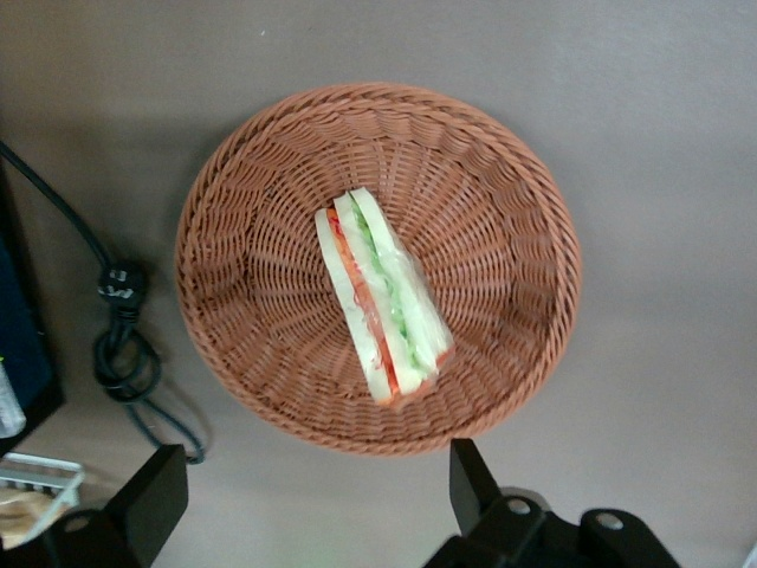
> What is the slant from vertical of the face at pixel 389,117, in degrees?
About 28 deg.
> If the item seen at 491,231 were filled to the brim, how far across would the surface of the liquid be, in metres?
About 0.271 metres.
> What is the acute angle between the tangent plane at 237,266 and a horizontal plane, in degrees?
About 59 deg.
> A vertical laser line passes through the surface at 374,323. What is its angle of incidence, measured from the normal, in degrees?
About 47 deg.
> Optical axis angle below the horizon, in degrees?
About 67 deg.
